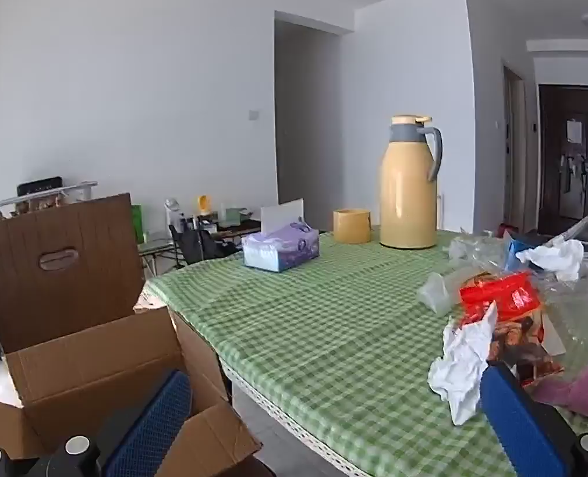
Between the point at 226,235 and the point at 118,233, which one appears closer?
the point at 118,233

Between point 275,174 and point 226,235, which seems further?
point 275,174

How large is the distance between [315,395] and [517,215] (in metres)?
4.43

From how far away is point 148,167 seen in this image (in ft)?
8.07

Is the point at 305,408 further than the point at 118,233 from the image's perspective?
No

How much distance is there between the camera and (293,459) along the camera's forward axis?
1.05 m

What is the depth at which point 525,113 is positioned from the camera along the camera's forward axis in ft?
11.78

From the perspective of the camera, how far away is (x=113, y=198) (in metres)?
0.74

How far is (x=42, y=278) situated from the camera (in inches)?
24.27

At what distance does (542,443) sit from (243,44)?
10.659 feet

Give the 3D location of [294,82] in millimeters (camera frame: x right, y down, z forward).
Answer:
(-36, -1984, 4276)

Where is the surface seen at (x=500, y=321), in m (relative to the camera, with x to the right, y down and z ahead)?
(0.200, 0.079, 0.301)

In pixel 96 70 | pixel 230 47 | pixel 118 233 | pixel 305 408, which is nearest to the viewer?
pixel 305 408

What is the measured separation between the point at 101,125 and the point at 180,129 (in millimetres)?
634

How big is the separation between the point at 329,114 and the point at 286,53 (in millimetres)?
1180

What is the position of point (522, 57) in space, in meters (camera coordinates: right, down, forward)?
(2.778, -2.386, 3.437)

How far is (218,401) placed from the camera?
1.524ft

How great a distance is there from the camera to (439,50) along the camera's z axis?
2775mm

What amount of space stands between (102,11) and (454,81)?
293.7cm

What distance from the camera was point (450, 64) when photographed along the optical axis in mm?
2731

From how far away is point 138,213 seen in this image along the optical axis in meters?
2.36

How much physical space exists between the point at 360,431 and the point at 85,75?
2684 millimetres

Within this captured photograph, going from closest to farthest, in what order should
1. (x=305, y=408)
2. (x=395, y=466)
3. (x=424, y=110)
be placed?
1. (x=395, y=466)
2. (x=305, y=408)
3. (x=424, y=110)
